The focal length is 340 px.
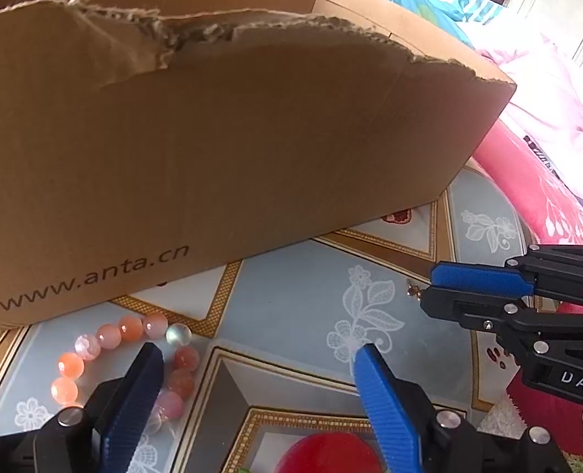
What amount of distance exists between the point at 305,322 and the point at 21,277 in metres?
0.117

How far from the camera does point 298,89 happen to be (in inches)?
3.58

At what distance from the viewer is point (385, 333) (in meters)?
0.160

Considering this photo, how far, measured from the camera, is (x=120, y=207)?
0.090 m

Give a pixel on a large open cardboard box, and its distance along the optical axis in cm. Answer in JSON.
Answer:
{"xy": [171, 143], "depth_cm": 8.3}

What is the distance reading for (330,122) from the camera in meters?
0.111

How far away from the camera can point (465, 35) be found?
0.498 metres

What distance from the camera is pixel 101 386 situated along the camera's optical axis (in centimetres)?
7.7

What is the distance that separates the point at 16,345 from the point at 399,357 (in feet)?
0.564

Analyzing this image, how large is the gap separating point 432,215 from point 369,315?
0.386 ft

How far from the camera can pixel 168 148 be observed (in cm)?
8.4

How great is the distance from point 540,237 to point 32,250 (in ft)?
1.293

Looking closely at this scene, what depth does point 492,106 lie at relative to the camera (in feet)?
0.563

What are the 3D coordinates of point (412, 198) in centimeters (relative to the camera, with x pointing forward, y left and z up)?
(21.6, -8.0, 2.6)

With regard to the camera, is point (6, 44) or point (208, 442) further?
point (208, 442)

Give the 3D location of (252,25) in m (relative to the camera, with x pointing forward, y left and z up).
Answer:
(0.067, 0.007, 0.049)

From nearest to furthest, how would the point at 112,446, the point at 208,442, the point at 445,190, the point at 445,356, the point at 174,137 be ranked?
the point at 112,446
the point at 174,137
the point at 208,442
the point at 445,356
the point at 445,190

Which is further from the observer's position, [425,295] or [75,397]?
[425,295]
